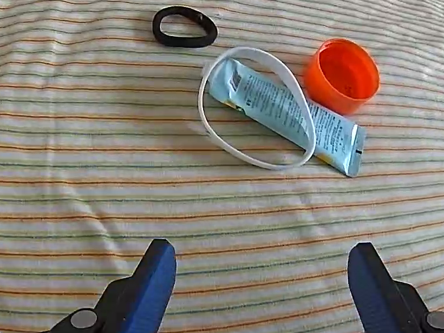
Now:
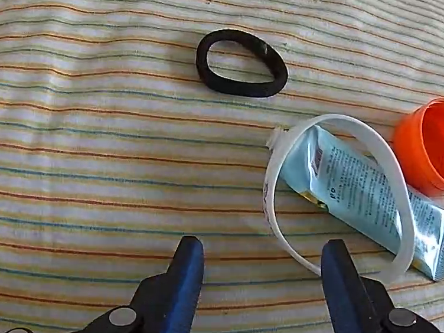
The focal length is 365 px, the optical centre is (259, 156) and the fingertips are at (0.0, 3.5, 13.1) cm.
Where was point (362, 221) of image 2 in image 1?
[273, 121]
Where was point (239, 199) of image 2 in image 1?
[185, 112]
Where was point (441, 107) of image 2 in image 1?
[340, 44]
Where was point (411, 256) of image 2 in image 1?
[316, 149]
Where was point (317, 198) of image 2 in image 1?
[236, 104]
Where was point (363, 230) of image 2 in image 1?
[276, 129]
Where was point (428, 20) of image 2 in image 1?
out of view
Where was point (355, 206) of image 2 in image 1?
[267, 111]
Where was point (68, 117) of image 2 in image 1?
[66, 68]
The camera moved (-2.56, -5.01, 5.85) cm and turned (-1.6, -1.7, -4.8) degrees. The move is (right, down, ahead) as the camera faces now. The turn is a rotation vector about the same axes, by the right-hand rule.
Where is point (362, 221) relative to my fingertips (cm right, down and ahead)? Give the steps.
Same point in image 1: (273, 121)
Lens distortion: small
Corrected for the turn = (273, 121) rotated by (1.6, 1.7, 4.8) degrees = (287, 112)
Disparity in y = 112 − 221 = -109 px
Pixels from centre = 112 − 156 = -44 px
Depth = (focal length × move down − pixels from centre × move ahead) / disparity = (365 × (-5.01) − (-44) × 5.85) / (-109) = (-1828.65 − (-257.4)) / (-109) = -1571.25 / (-109) = 14.4 cm
Right of the camera ≈ 4.3 cm
Down from the camera ≈ 2.7 cm
From the fingertips = (right, down, depth) − fingertips = (4.3, 2.7, 14.4) − (0.0, 3.5, 13.1) = (4.3, -0.8, 1.3) cm
Between the fingers? maybe
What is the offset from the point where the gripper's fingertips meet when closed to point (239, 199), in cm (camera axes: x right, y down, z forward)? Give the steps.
Same point in image 1: (185, 112)
Lens distortion: small
Corrected for the turn = (185, 112) rotated by (1.6, 1.7, 4.8) degrees = (200, 96)
Disparity in y = 96 − 199 = -103 px
Pixels from centre = 96 − 156 = -60 px
Depth = (focal length × move down − pixels from centre × move ahead) / disparity = (365 × (-5.01) − (-60) × 5.85) / (-103) = (-1828.65 − (-351)) / (-103) = -1477.65 / (-103) = 14.3 cm
Right of the camera = (x − centre x) × depth / focal length = (239 − 259) × 14.3 / 365 = -0.8 cm
Down from the camera = (y − centre y) × depth / focal length = (199 − 156) × 14.3 / 365 = 1.7 cm
From the fingertips = (right, down, depth) − fingertips = (-0.8, 1.7, 14.3) − (0.0, 3.5, 13.1) = (-0.8, -1.8, 1.2) cm
Between the fingers? no
